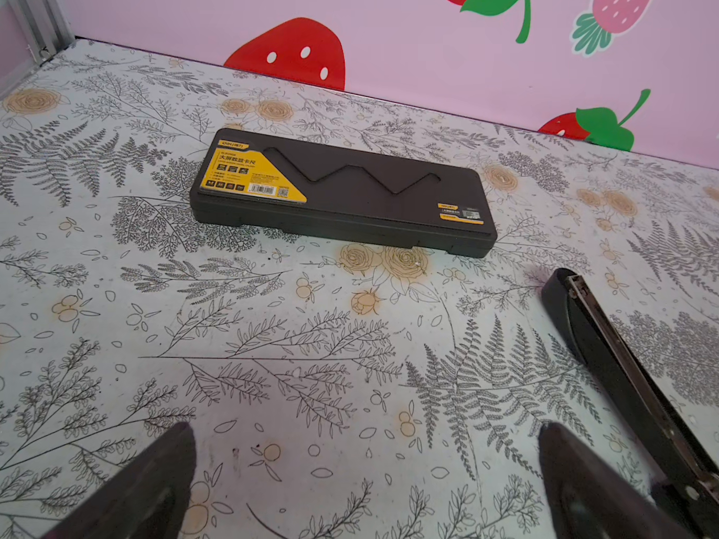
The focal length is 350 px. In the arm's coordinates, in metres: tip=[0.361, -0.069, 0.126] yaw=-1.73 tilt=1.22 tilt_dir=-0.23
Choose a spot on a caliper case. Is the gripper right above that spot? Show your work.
Caliper case: at (345, 192)
Going straight down, the gripper lands at: (325, 515)
Gap right in the image: about -0.001 m
Gap up in the image: about 0.200 m
Image right, in the arm's axes = (cos(yaw), sin(yaw)) = (cos(-1.73), sin(-1.73)) = (-0.159, -0.987)
Image up, in the arm's axes = (-sin(yaw), cos(yaw)) = (0.987, -0.159)
Move = gap right * image right + gap up * image up = -0.001 * (-0.159, -0.987) + 0.200 * (0.987, -0.159) = (0.198, -0.031) m
New position = tip + move = (0.361, -0.069) + (0.198, -0.031) = (0.559, -0.100) m
Length of the move = sqrt(0.198^2 + (-0.031)^2) = 0.200 m
Lined up (within 0.02 m)? 0.200 >= 0.02, so no
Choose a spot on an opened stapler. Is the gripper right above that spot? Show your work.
Opened stapler: at (633, 383)
Going straight down, the gripper lands at: (325, 515)
Gap right in the image: about 0.194 m
Gap up in the image: about 0.064 m
Image right, in the arm's axes = (cos(yaw), sin(yaw)) = (cos(-1.73), sin(-1.73)) = (-0.159, -0.987)
Image up, in the arm's axes = (-sin(yaw), cos(yaw)) = (0.987, -0.159)
Move = gap right * image right + gap up * image up = 0.194 * (-0.159, -0.987) + 0.064 * (0.987, -0.159) = (0.032, -0.202) m
New position = tip + move = (0.361, -0.069) + (0.032, -0.202) = (0.393, -0.271) m
Length of the move = sqrt(0.032^2 + (-0.202)^2) = 0.205 m
Lined up (within 0.02 m)? 0.205 >= 0.02, so no
